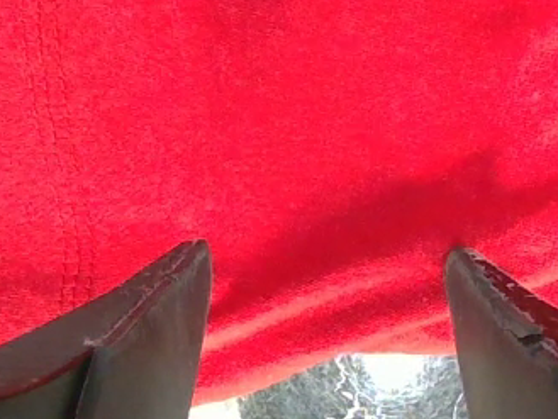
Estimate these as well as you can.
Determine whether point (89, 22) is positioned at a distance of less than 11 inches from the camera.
yes

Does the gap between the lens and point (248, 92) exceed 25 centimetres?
no

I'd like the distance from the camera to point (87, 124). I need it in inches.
around 6.0 inches

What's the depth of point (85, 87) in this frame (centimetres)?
around 14.8 centimetres

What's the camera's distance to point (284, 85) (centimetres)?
around 14.4 centimetres

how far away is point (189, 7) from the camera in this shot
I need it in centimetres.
around 13.7 centimetres

